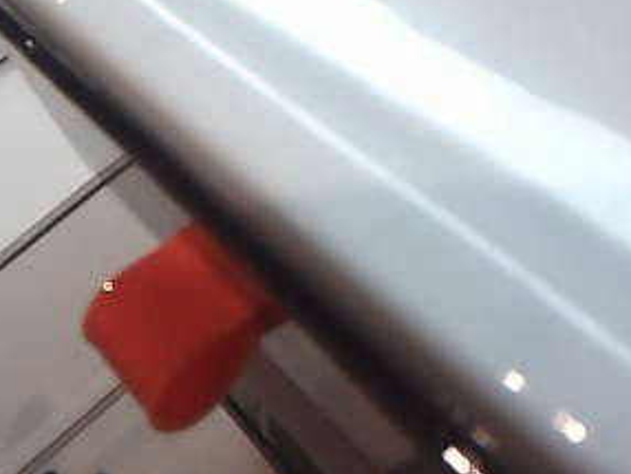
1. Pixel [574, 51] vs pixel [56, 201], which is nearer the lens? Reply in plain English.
Pixel [574, 51] is closer to the camera.
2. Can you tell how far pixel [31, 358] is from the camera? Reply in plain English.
0.276 m from the camera.
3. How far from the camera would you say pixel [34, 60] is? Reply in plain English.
Its depth is about 0.113 m.
